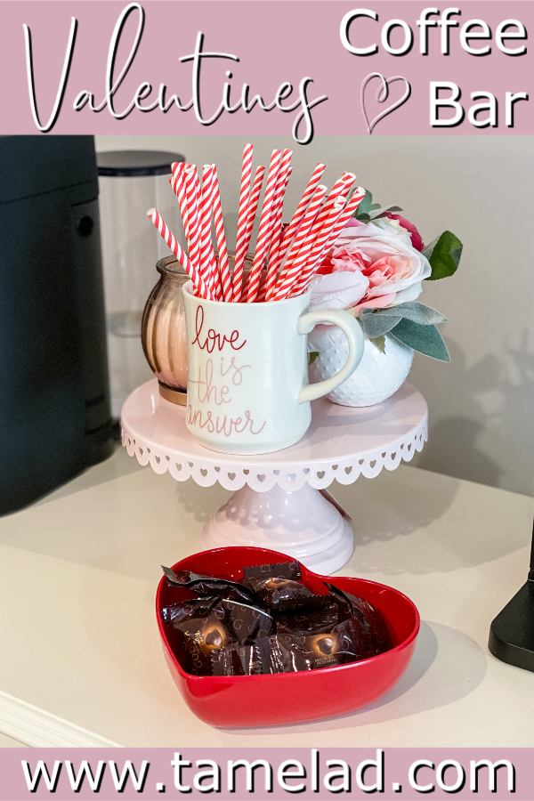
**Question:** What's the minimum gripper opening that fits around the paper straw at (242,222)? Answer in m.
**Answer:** Around 0.005 m

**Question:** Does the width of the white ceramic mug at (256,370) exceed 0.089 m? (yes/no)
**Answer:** Yes

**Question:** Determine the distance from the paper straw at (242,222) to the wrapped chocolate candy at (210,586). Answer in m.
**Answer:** Around 0.251 m

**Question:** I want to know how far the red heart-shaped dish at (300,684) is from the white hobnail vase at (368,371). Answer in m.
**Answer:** Around 0.251 m

